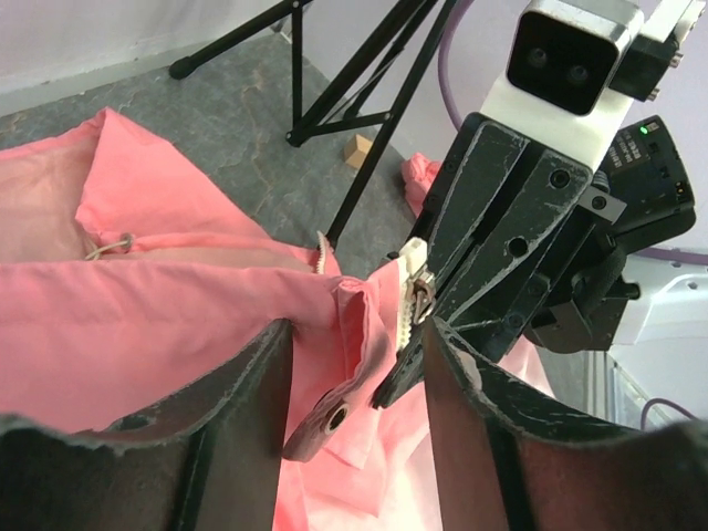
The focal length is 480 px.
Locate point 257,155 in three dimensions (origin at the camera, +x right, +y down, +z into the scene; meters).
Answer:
(-0.107, -0.122, 0.534)

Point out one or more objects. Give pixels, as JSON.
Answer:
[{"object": "slider", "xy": [417, 297]}]

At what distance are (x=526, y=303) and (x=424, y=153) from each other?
577mm

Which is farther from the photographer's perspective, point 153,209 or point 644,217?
point 153,209

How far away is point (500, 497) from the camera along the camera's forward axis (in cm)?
6.0

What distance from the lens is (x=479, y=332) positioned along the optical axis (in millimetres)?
217

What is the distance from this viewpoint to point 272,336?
122 millimetres

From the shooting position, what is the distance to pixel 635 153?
0.255 meters

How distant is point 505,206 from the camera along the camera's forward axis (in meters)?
0.198

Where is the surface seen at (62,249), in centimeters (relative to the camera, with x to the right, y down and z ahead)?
(-20.7, -1.1, 34.0)

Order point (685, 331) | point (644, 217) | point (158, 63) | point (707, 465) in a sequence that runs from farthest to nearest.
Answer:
point (158, 63), point (685, 331), point (644, 217), point (707, 465)

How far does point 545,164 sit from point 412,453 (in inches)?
12.04

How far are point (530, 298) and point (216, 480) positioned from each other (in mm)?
184

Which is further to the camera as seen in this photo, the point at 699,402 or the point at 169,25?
the point at 699,402

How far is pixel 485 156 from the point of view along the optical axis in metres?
0.202

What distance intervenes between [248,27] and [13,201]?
267 mm

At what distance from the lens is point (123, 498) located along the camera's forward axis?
4.7 cm

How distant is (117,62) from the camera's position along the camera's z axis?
0.473 metres
